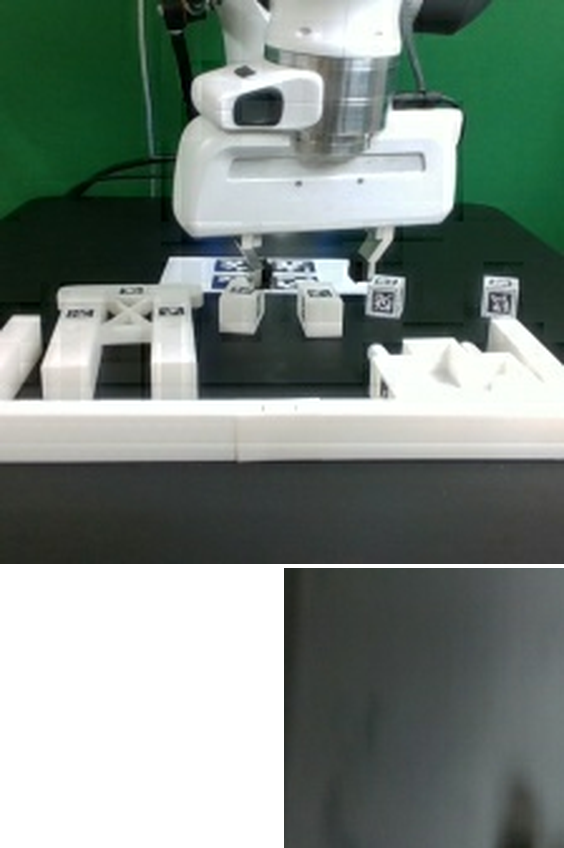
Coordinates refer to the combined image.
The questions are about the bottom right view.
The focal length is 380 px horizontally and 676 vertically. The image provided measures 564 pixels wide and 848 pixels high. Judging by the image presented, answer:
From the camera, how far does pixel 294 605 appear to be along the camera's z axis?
0.460ft

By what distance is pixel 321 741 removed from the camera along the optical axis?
14.8 centimetres

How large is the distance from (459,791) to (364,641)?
0.051 meters

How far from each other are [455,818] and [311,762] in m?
0.059

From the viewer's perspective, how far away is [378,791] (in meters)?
0.151

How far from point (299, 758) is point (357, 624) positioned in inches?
1.50

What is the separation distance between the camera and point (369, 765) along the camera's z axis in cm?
15.0

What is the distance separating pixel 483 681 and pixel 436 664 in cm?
1.9

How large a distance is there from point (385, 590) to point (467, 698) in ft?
0.128

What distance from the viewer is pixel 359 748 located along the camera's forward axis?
0.488 ft

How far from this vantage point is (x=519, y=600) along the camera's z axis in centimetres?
14.3

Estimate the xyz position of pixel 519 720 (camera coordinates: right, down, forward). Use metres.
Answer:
(0.037, 0.003, 0.149)

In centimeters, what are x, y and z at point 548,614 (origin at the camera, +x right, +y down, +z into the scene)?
(4.7, -2.0, 14.4)

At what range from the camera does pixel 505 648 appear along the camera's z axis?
145mm

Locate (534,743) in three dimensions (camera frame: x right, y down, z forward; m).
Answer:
(0.043, 0.008, 0.151)

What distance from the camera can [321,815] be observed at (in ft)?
0.499

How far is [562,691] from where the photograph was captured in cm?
14.8

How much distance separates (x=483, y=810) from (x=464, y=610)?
4.6cm
